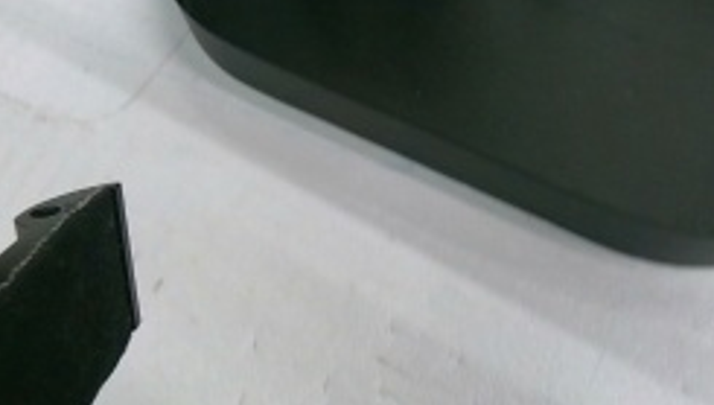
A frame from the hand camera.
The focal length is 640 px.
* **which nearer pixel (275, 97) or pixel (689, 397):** pixel (689, 397)
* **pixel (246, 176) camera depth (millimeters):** 243
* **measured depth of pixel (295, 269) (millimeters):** 227
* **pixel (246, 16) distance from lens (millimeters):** 273
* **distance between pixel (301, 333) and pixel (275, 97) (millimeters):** 95
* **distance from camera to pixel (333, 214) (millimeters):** 234
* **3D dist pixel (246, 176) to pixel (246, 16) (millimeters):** 77
